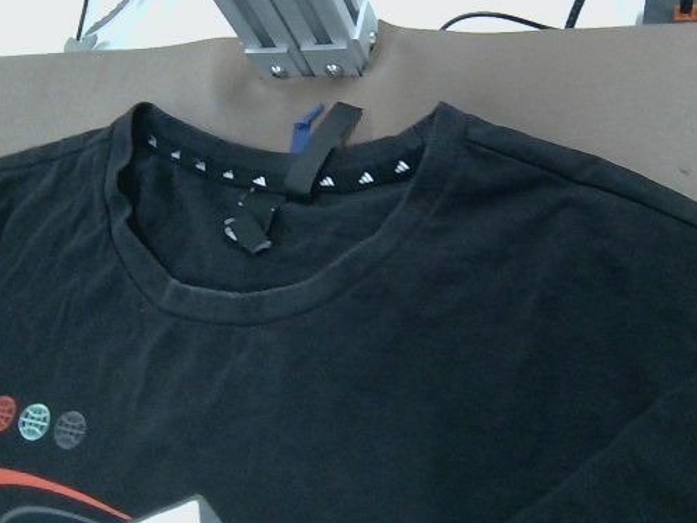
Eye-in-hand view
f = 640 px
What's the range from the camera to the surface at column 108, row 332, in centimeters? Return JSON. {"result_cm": 33}
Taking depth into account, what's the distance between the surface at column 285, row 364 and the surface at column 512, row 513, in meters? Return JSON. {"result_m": 0.12}
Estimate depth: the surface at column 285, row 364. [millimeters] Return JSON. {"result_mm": 291}
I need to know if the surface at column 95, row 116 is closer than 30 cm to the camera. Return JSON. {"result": false}
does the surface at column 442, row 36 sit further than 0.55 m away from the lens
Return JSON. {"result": false}
